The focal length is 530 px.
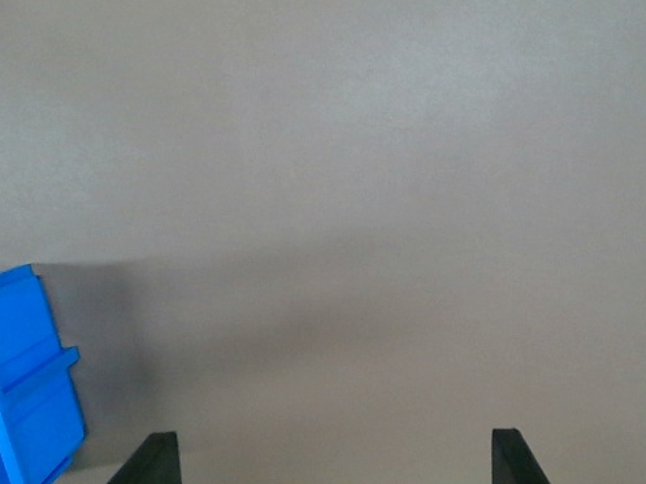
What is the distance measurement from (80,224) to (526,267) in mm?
553

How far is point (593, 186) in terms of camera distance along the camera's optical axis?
0.610m

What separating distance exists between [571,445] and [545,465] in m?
0.045

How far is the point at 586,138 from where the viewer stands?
60.1 centimetres

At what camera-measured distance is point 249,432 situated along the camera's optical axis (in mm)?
710

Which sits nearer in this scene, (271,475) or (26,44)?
(26,44)

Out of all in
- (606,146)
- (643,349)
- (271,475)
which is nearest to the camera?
(606,146)

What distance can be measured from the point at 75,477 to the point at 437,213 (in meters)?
0.600

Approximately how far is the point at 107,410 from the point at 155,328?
135 millimetres

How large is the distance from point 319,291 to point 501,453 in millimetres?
535

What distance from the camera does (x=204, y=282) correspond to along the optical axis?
677 millimetres

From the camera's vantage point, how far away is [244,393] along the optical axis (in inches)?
27.55

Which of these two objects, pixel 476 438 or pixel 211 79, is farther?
pixel 476 438

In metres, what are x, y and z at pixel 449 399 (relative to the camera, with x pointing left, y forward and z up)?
(-0.165, 0.676, -0.206)

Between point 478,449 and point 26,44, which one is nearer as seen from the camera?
point 26,44

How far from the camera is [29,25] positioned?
2.095 feet

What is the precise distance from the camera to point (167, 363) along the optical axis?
0.702m

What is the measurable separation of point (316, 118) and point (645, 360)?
51.6 cm

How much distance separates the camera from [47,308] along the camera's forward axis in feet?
2.280

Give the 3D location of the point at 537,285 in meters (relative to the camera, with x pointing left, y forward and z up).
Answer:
(-0.267, 0.638, -0.054)

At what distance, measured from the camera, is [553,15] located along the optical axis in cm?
58.0

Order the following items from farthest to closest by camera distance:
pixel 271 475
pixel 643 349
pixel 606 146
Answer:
pixel 271 475
pixel 643 349
pixel 606 146

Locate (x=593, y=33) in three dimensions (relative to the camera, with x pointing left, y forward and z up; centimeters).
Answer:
(-31.0, 57.9, 24.0)
